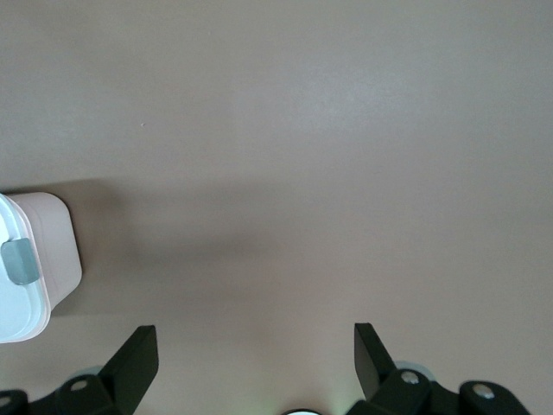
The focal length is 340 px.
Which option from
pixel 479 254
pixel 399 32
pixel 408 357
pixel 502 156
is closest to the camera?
pixel 399 32

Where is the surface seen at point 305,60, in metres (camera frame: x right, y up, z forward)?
(0.044, 0.243, 0.544)

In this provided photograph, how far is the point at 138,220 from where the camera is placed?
24.12 inches

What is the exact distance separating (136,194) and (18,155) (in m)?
0.221

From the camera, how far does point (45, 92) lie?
1.863 ft

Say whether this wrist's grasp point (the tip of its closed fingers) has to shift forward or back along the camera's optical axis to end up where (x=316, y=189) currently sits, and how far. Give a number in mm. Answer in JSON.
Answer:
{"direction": "forward", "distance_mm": 427}

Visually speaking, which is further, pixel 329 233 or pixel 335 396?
pixel 335 396

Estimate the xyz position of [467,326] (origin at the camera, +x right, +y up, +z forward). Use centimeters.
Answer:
(36.5, -22.6, 63.8)

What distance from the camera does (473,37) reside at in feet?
1.733

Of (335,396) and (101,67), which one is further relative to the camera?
(335,396)

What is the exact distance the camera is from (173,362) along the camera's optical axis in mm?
677

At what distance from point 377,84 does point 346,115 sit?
0.070 metres

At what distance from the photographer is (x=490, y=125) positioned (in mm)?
557

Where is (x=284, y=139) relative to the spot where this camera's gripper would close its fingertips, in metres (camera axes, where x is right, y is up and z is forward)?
(0.021, 0.178, 0.409)

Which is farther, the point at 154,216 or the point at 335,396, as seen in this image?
the point at 335,396

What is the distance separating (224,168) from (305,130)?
0.507ft

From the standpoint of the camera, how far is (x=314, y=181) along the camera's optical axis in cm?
58.7

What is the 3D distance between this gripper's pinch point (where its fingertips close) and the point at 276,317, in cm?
50.6

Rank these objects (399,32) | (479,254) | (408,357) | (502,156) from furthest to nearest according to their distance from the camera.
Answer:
1. (408,357)
2. (479,254)
3. (502,156)
4. (399,32)

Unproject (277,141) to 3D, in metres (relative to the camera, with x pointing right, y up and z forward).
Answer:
(-0.001, 0.116, 0.574)

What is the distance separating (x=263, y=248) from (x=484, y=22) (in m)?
0.519

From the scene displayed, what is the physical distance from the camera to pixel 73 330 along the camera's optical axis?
0.667 meters

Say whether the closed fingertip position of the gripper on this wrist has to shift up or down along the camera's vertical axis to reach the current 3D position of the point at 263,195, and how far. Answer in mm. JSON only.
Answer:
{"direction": "up", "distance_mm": 83}

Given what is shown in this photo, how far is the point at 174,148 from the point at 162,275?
241mm

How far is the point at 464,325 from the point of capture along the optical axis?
0.638 metres

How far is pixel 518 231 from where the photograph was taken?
594 mm

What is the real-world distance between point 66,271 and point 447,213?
26.40 inches
